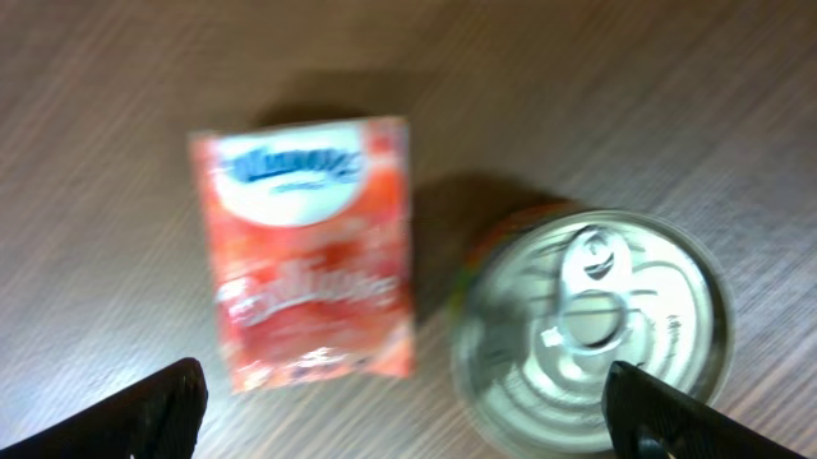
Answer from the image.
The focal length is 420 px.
After going 1 centimetre forward, am I still short of the can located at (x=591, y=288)?
Yes.
Say the move that gets the fingers lined up with the can. I need it in centimeters. No need to be exact.
right by 5 / up by 1
